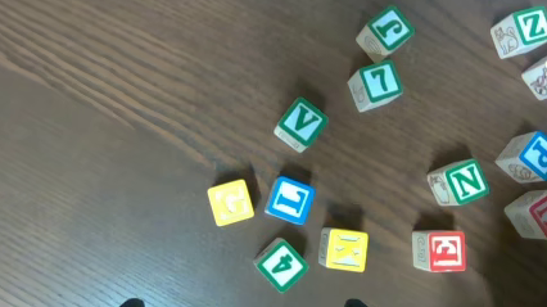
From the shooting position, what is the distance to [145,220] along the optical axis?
33.8cm

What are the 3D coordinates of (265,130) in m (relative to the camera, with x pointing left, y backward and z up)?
(0.008, -0.360, 0.019)

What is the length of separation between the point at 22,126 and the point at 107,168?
8.1 cm

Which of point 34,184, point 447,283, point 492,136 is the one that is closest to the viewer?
point 34,184

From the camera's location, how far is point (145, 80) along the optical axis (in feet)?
1.164

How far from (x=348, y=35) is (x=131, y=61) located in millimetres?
192

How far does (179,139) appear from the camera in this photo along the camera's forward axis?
35.1 cm

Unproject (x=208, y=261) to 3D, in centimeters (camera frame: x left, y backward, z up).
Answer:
(5.4, -33.9, -9.0)

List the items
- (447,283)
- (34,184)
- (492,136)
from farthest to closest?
(492,136) > (447,283) > (34,184)

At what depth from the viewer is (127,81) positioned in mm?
353

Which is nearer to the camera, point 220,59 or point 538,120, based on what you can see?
point 220,59

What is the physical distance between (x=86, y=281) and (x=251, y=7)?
0.274m

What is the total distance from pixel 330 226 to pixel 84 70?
25.0 cm

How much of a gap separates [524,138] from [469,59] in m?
0.083

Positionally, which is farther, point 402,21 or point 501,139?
point 501,139

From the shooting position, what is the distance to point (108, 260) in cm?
33.0

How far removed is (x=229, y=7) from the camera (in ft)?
1.223

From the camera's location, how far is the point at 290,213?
32.2 centimetres

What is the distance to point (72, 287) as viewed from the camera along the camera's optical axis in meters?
0.323

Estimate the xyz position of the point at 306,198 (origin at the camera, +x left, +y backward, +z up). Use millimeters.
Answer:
(-25, -326, -35)

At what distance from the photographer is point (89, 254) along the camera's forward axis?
0.328 m

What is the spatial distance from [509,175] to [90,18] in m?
0.390

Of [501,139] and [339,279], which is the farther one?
[501,139]
